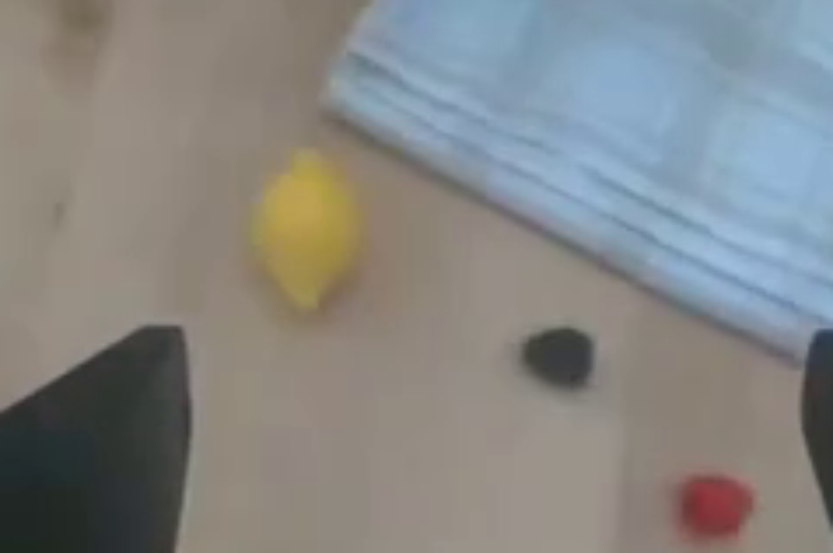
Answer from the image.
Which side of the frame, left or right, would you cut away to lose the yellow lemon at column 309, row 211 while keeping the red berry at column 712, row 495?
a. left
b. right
a. left
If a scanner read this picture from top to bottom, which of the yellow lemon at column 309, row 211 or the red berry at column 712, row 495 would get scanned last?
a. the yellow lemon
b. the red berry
b. the red berry
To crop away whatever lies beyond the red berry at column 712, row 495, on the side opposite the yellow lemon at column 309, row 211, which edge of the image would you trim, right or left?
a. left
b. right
b. right
